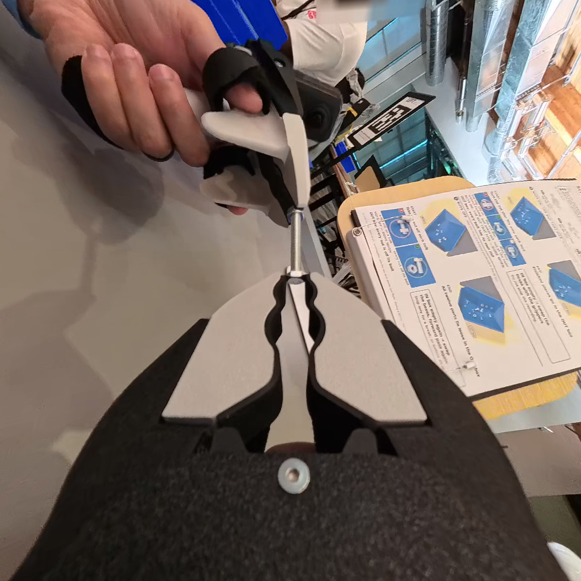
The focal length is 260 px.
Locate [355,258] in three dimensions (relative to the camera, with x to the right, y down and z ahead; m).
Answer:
(0.091, -0.044, 0.356)

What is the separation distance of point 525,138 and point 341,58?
4339 millimetres

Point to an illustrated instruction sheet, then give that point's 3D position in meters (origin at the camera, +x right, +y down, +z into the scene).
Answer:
(473, 281), at (0.252, -0.013, 0.351)

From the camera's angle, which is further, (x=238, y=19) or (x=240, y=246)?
(x=238, y=19)

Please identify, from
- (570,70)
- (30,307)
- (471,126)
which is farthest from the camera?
(471,126)

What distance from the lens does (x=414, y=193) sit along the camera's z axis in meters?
0.401

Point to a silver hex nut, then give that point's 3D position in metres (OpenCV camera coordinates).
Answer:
(297,213), at (0.004, -0.045, 0.154)

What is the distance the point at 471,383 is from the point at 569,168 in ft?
17.387

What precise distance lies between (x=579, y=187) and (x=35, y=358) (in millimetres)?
736

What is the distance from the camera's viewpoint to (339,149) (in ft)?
8.799

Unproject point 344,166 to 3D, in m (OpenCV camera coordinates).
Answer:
(0.616, -1.406, 2.955)

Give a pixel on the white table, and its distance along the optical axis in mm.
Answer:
[71,254], 165 mm

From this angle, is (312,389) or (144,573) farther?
(312,389)

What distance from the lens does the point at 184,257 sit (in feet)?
0.814

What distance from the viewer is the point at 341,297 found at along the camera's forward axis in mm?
106

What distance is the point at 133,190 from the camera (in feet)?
0.746

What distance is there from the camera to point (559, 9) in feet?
7.793

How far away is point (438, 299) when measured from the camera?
13.41 inches

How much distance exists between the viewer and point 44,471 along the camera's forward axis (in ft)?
0.391

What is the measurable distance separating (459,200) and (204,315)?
15.92 inches

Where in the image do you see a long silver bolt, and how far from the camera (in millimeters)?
(295, 244), 145 millimeters
